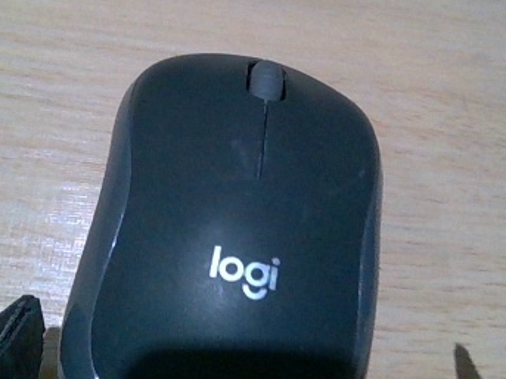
The distance between the camera and the mouse at column 217, row 339 comes out to 9 centimeters.
The sideways correction needed to align the end effector with the mouse at column 217, row 339 is 1 centimeter left.
